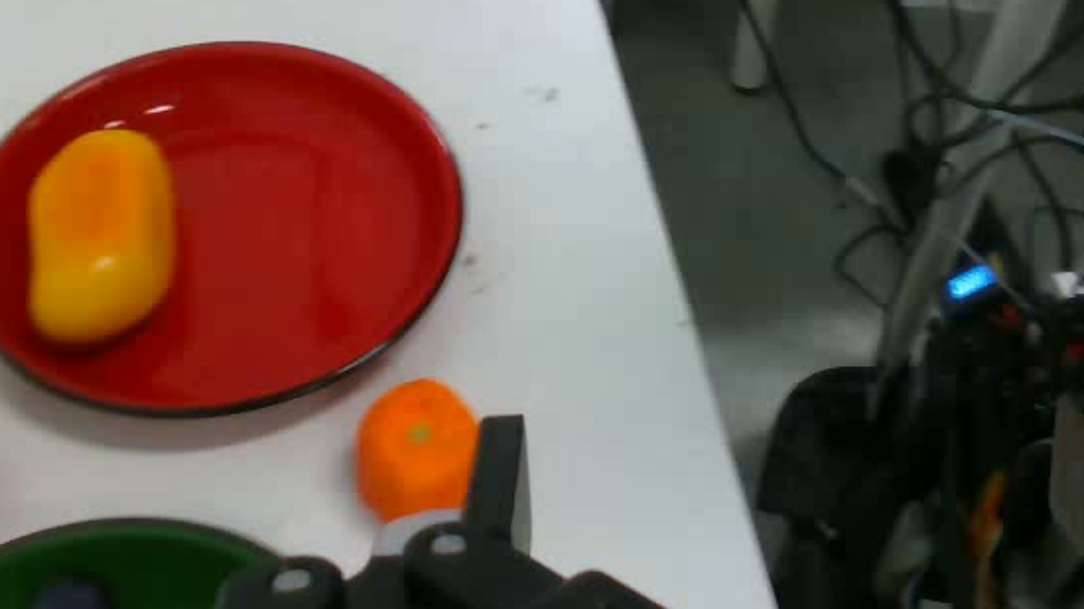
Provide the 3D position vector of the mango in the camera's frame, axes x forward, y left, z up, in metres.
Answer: (0.558, 0.228, 0.030)
